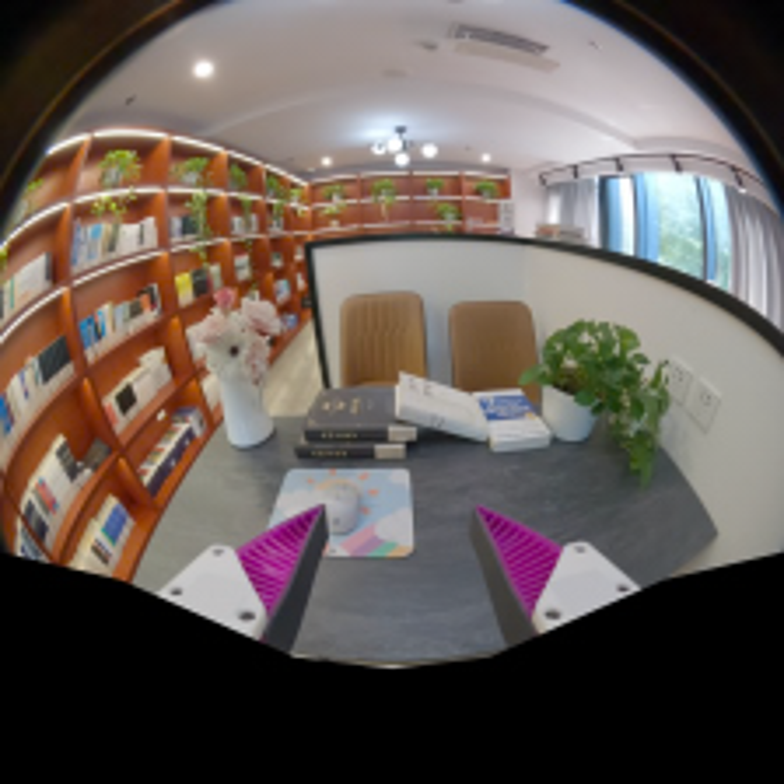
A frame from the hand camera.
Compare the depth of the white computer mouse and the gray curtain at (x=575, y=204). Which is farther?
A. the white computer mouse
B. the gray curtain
B. the gray curtain
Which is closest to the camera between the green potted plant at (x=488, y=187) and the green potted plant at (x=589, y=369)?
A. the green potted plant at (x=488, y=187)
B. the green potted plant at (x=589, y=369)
B. the green potted plant at (x=589, y=369)
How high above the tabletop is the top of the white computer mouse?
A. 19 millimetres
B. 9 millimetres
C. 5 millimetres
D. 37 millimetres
D. 37 millimetres
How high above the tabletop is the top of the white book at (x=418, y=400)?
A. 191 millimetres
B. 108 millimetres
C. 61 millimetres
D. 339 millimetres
B. 108 millimetres
